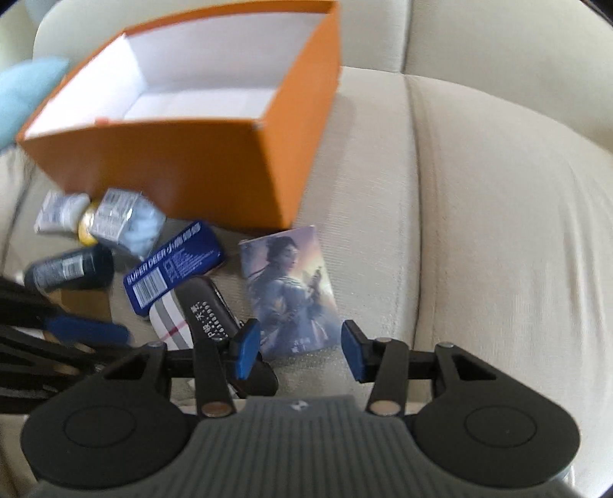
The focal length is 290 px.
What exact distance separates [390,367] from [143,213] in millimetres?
213

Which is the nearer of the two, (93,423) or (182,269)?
(93,423)

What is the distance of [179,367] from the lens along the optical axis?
0.271ft

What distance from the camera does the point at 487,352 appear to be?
0.612ft

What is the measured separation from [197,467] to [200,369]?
0.122 feet

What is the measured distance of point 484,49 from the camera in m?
0.235

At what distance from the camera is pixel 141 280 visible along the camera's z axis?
0.197m

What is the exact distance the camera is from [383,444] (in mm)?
45

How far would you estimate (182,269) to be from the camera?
199mm

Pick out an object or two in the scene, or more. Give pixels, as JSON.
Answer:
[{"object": "glossy picture card box", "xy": [291, 289]}, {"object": "open orange cardboard box", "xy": [172, 165]}, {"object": "cream ribbed fabric sofa", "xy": [479, 230]}]

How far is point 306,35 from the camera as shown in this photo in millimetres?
242

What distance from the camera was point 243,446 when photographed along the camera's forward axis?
1.75 inches

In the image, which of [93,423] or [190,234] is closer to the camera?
[93,423]

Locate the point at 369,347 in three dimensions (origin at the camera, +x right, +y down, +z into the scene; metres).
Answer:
(0.021, 0.030, 0.099)

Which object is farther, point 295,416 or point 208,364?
point 208,364

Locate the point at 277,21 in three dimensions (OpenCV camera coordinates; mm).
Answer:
(-38, -272, 231)

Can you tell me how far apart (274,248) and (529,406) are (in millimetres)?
175

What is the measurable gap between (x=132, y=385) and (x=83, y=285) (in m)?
0.212
